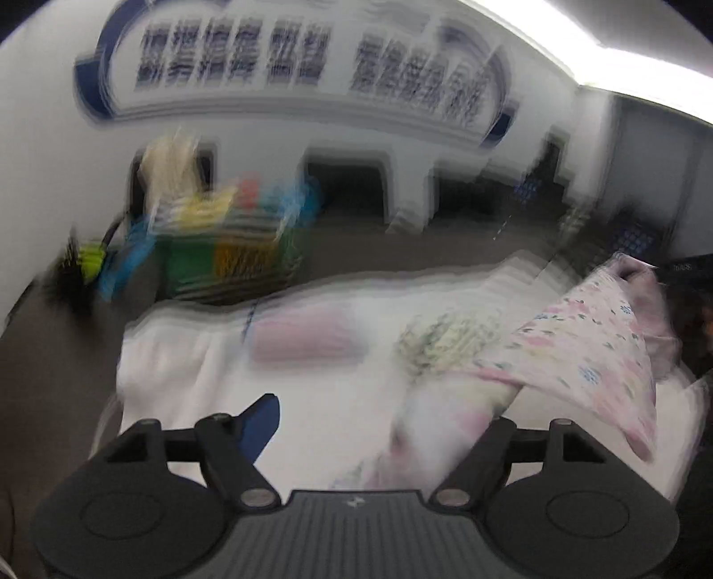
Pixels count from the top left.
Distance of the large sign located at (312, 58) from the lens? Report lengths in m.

It's 1.862 metres away.

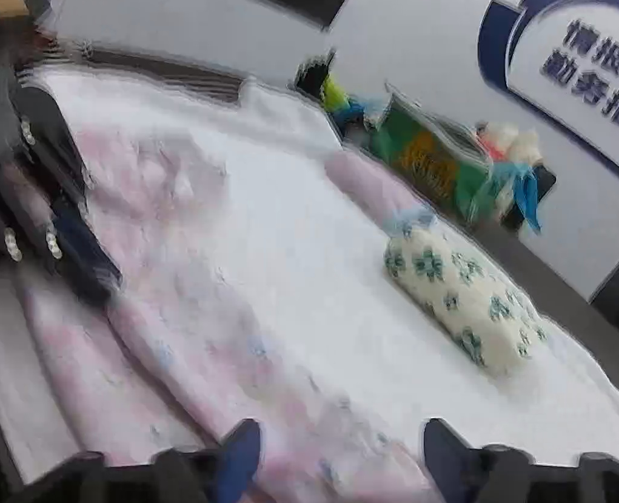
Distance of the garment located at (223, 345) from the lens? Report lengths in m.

It's 0.260 metres away.

